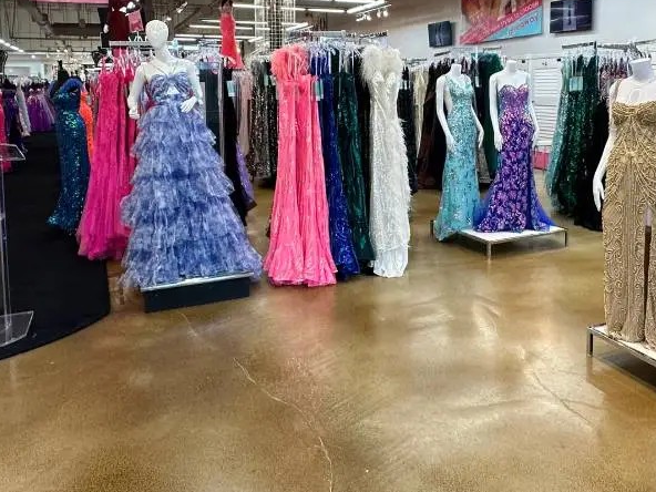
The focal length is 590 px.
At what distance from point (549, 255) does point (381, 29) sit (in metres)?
12.4

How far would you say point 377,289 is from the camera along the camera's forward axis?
4.73 metres

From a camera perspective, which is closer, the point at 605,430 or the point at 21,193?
the point at 605,430

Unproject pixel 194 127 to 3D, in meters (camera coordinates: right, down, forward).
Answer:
(-0.98, -0.91, 4.38)

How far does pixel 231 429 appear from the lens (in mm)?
3015

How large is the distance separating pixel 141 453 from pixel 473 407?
1.55m

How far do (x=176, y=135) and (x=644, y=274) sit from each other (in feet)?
10.4

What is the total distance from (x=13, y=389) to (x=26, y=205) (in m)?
5.84

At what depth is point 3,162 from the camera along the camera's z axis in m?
4.13

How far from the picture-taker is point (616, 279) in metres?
3.22

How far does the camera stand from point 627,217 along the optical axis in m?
3.05

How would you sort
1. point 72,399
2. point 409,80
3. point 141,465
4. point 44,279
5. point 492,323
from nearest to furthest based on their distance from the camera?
point 141,465 < point 72,399 < point 492,323 < point 44,279 < point 409,80

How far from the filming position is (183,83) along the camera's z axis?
433cm

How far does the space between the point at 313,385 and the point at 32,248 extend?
168 inches

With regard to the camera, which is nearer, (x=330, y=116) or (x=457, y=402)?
(x=457, y=402)

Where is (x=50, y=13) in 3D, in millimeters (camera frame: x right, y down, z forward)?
(-11219, -9584, 23578)

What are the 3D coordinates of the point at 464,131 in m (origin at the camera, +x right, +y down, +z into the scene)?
(1.34, -1.14, 5.52)

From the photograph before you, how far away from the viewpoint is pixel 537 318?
160 inches

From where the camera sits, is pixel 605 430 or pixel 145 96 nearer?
pixel 605 430

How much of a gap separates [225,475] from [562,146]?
5552 mm

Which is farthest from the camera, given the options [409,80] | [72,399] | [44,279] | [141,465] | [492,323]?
[409,80]

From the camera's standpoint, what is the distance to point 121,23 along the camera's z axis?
26.4 ft

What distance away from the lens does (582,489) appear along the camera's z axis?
2463 mm
